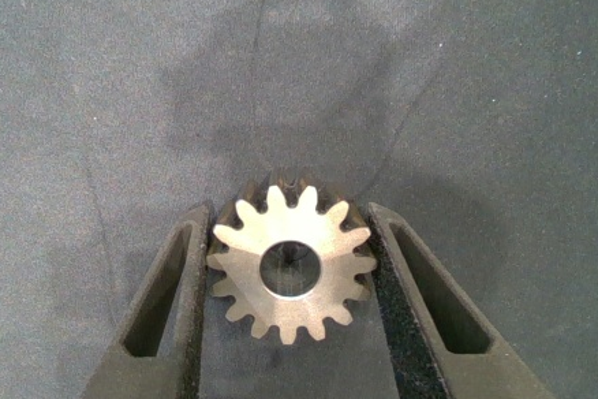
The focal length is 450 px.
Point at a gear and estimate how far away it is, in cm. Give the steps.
Location: (291, 263)
Endpoints: (278, 326), (308, 181)
Apparent size = sqrt((308 - 278)^2 + (326 - 181)^2) = 148 px
True size: about 3.8 cm
Distance from the camera = focal length * true size / apparent size = 450 * 3.8 / 148 = 11.6 cm
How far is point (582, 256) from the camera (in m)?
0.126
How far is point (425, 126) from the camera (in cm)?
11.8
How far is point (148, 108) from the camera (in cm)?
12.4
